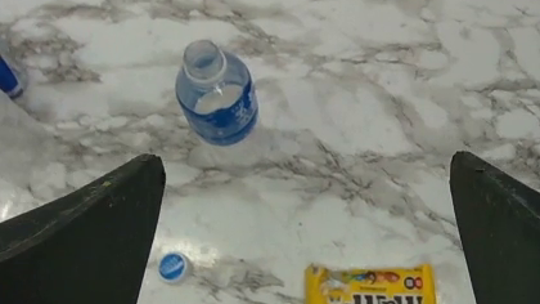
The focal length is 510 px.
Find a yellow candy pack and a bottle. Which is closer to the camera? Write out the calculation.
Yellow candy pack: pixel (391, 300), depth ≈ 47.5 cm
Bottle: pixel (214, 81), depth ≈ 38.2 cm
Depths: 38.2 < 47.5
Closer: bottle
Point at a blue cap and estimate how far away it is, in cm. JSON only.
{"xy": [174, 262], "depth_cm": 48.5}
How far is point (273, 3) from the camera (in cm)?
64.0
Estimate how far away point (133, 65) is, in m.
0.593
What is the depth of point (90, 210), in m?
0.103
